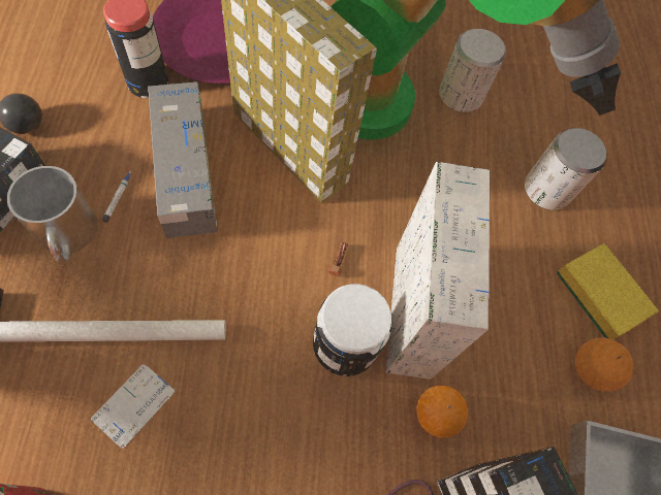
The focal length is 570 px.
Is the card located at x=132, y=405 more distant from the camera than 40 cm? True or false?
True
I want to know how far the can located at x=565, y=168 is from the camera.
75.6 cm
How far away from the viewer does pixel x=9, y=327 sit?
68.2 cm
The card located at x=132, y=405 and the jar located at x=135, y=44: distance?
47.3 cm
